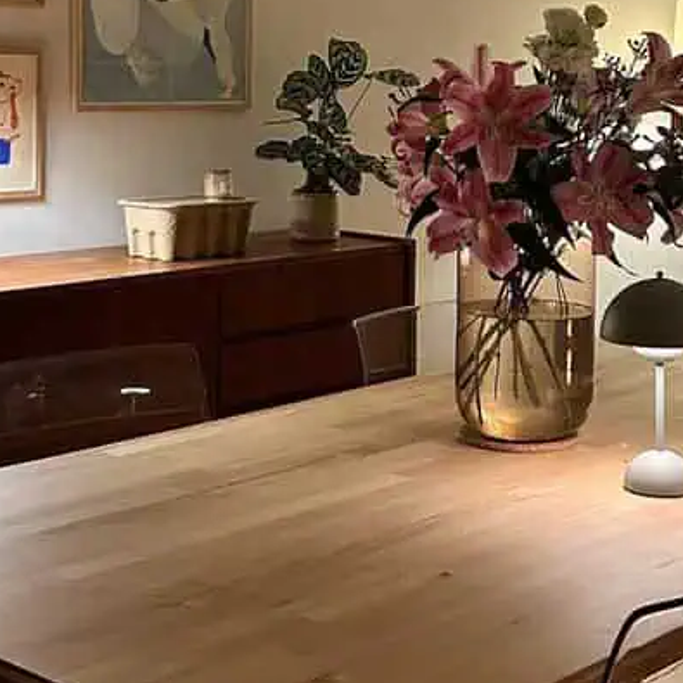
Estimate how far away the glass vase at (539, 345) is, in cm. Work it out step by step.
Edges: (571, 251), (571, 438)
Actual size ≈ 27.6 cm
Apparent size = 438 - 251 = 187 px
Focal length ≈ 1620 px
Distance from the camera = focal length * actual size / apparent size = 1620 * 27.6 / 187 = 239.1 cm
